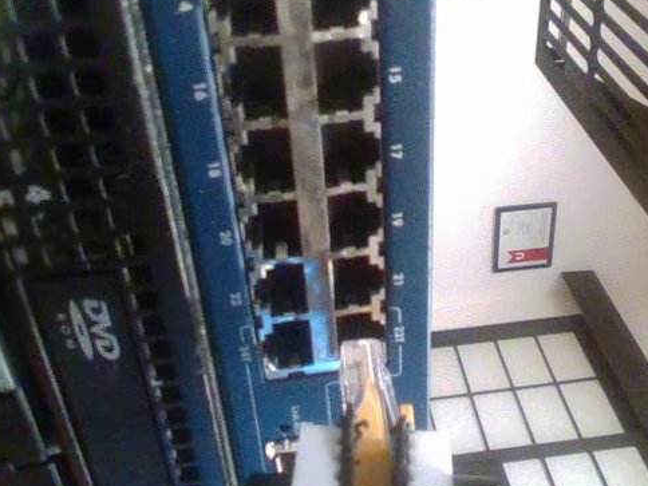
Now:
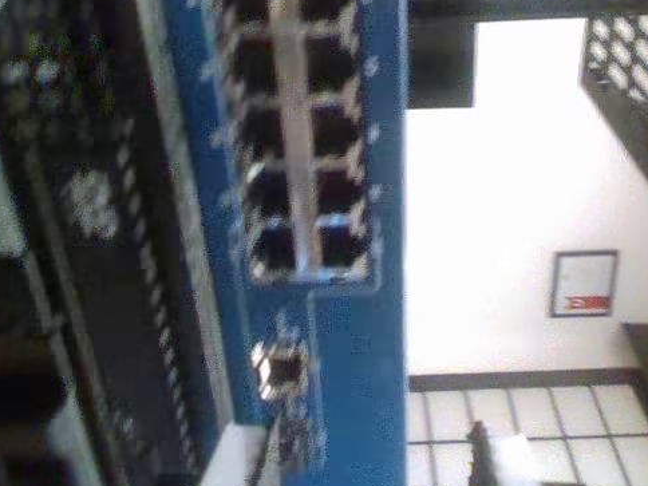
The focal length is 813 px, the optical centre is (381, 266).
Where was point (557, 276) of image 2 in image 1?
[498, 232]
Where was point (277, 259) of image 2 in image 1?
[292, 350]
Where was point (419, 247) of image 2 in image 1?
hidden
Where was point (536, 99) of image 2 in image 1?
[466, 55]
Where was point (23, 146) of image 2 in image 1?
[10, 277]
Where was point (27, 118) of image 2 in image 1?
[15, 247]
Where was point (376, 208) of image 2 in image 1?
[397, 298]
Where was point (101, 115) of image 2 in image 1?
[98, 238]
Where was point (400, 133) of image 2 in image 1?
[426, 218]
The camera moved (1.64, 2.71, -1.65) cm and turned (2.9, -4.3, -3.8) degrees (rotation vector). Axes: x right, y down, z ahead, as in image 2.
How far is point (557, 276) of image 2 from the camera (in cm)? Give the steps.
Match in image 1: (498, 232)
Lens distortion: small
With the camera's turn undone = (498, 232) rotated by (-2.9, 4.3, 3.8) degrees = (562, 283)
Shift in y = 283 - 276 = 7 px, too small to triangulate
Depth ~ 461.1 cm
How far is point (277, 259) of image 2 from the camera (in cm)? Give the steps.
Match in image 1: (292, 350)
Lens distortion: small
With the camera's turn undone = (292, 350) rotated by (-2.9, 4.3, 3.8) degrees = (346, 387)
Shift in y = 387 - 259 = 128 px
Pixels from centre = 387 - 266 = 121 px
Depth = (focal length * move down - pixels from centre * move ahead) / shift = (813 * 2.71 - 121 * (-1.65)) / 128 = (2203.23 - (-199.65)) / 128 = 2402.88 / 128 = 18.8 cm
